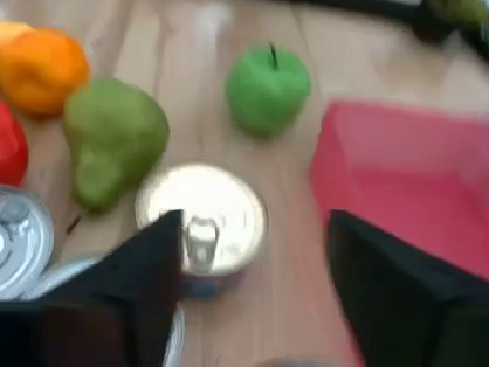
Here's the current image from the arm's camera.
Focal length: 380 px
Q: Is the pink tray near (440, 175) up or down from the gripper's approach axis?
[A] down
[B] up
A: [A]
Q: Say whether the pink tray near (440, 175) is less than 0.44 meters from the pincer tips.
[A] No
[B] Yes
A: [B]
